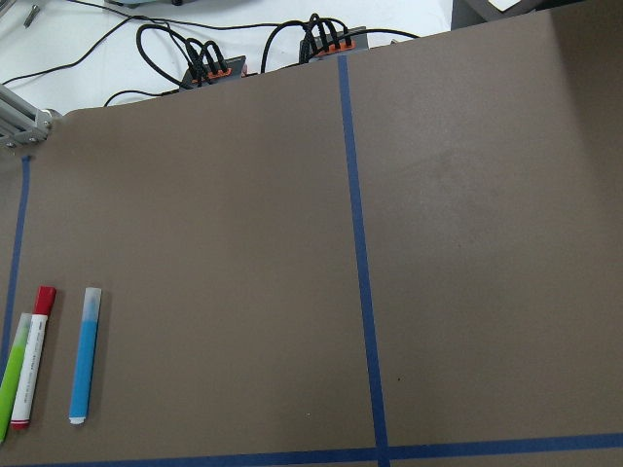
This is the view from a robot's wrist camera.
depth reading for the spot at pixel (267, 262) (inches) = 17.6
nearer to lens (the spot at pixel (507, 397) / the spot at pixel (382, 163)) = spot at pixel (507, 397)
Euclidean the spot at pixel (309, 38)–the spot at pixel (127, 188) (inches) = 11.4
viewer distance to the spot at pixel (309, 38) (inches) = 22.4
the spot at pixel (72, 267) z distance from camera (inches) = 19.6
